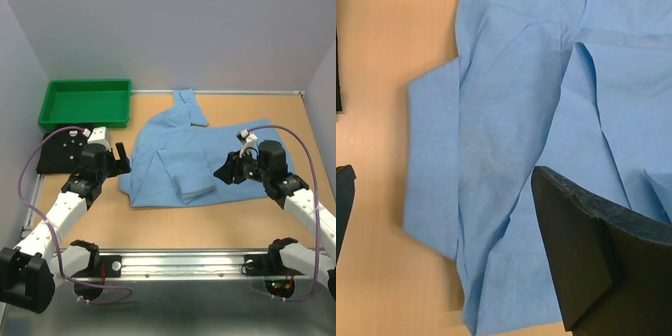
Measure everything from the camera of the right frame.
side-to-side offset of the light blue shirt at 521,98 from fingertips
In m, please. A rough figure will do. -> right: 0.06
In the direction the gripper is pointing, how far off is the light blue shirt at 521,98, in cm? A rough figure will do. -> 12
